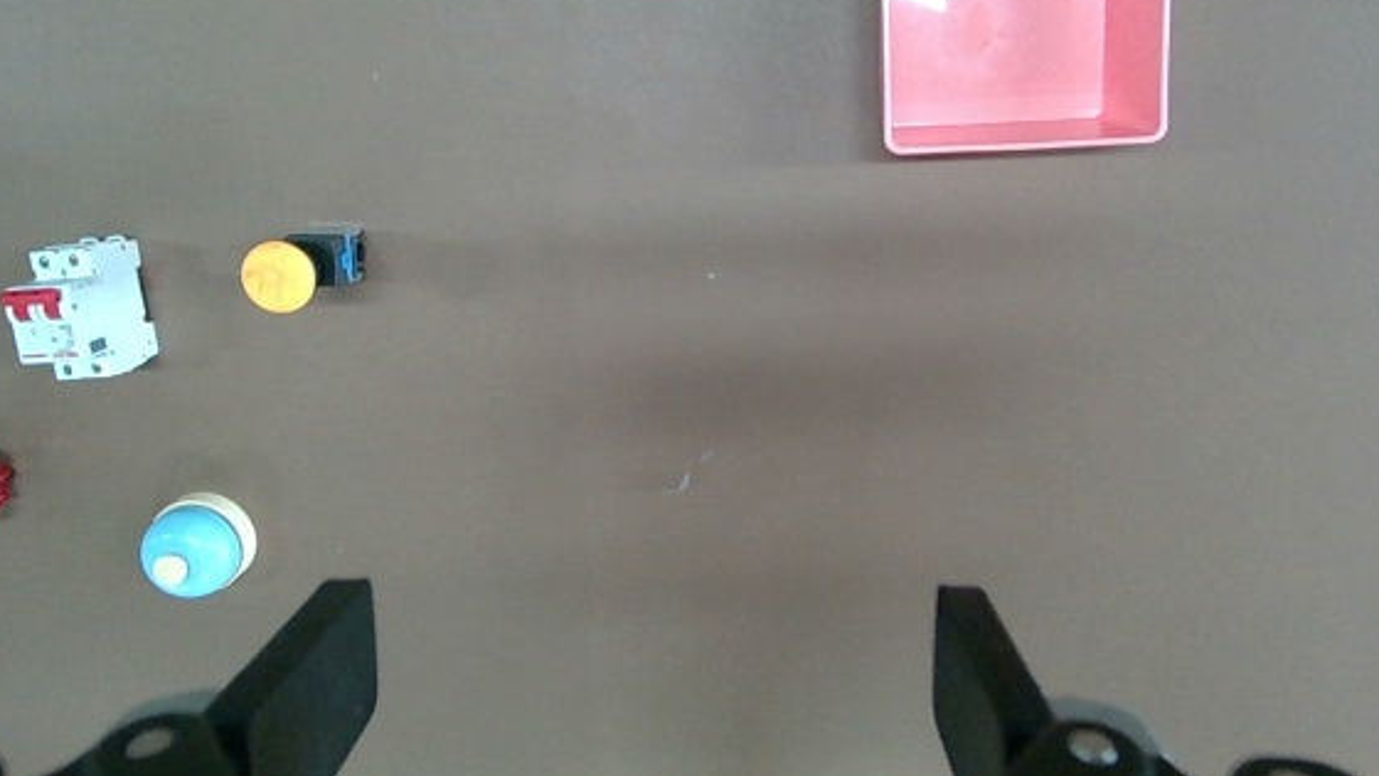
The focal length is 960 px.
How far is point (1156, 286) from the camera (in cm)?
57.3
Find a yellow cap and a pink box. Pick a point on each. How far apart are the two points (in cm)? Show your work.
Yellow cap: at (274, 272), depth ≈ 50.4 cm
Pink box: at (1025, 35), depth ≈ 54.6 cm
Difference across the image ≈ 43.3 cm
Depth difference = 54.6 − 50.4 = 4.2 cm
Distance = √(difference across the image² + depth difference²) = √(43.3² + 4.2²) = 43.5 cm
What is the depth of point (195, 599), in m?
0.630
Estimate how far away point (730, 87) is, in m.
0.556
